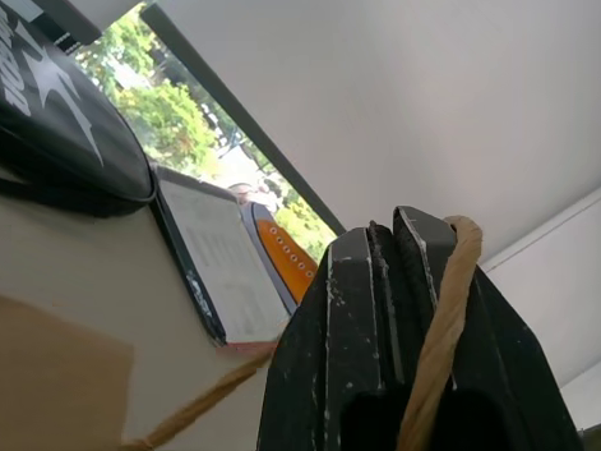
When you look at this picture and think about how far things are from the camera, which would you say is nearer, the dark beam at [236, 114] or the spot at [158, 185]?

the spot at [158, 185]

